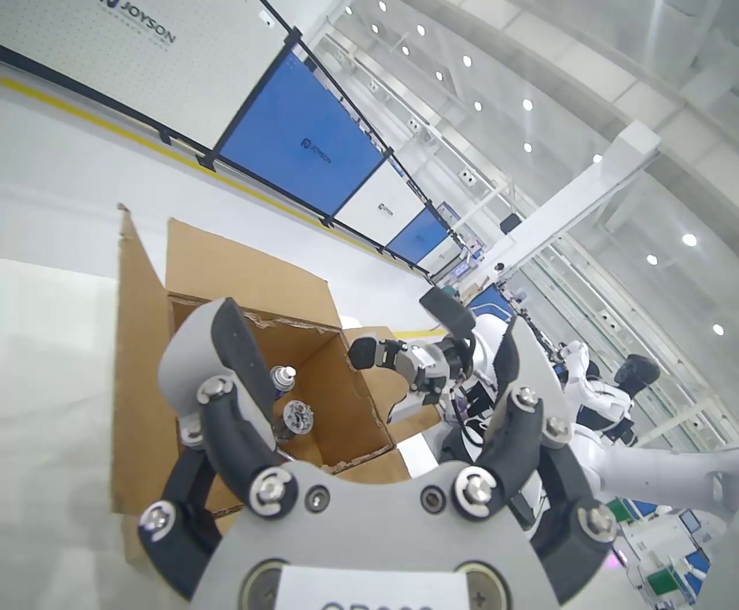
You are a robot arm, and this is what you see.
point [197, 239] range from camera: 0.374 metres
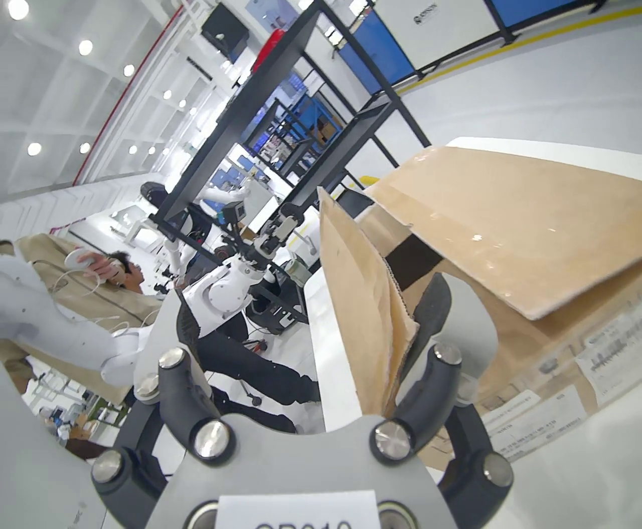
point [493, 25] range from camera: 1.691 metres
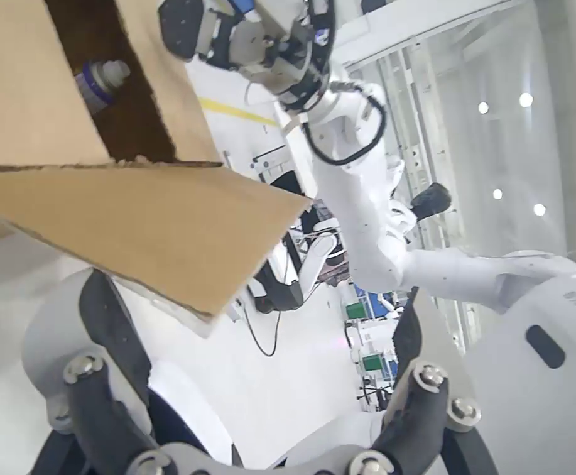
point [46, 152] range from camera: 0.147 metres
